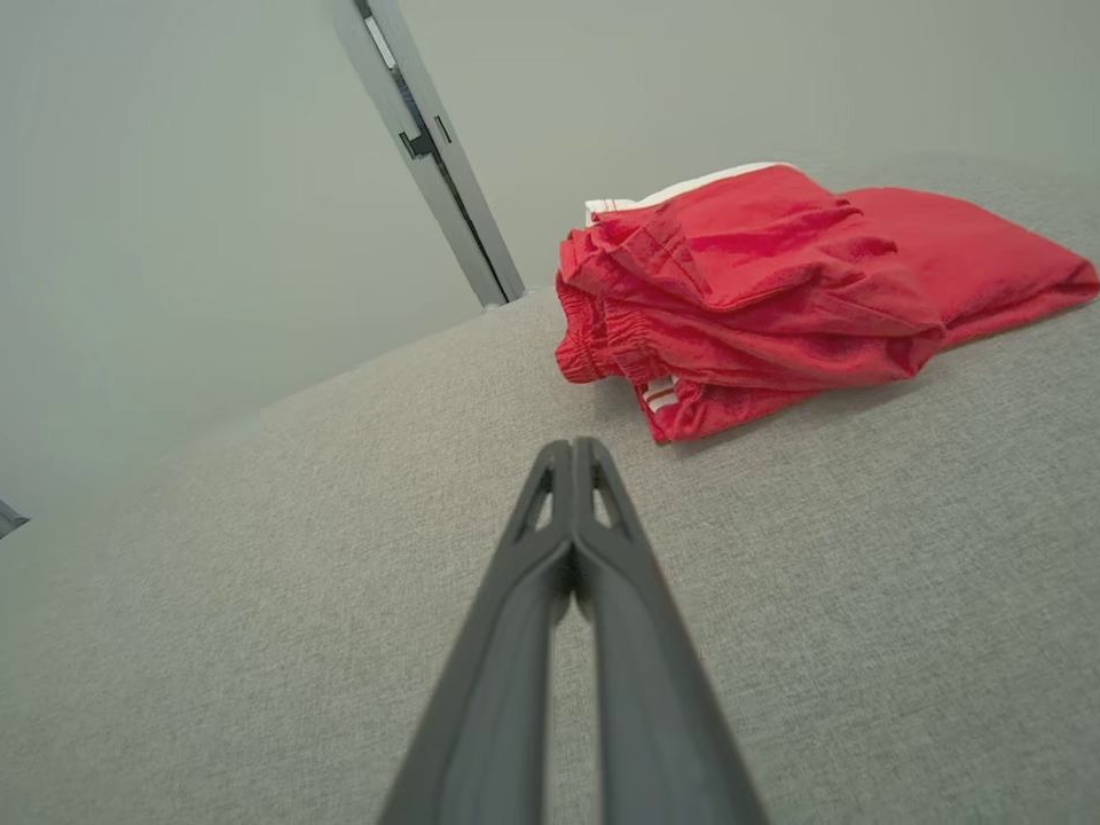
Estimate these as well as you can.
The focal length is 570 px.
* **length (the garment at (x=764, y=290)):** 0.23 meters
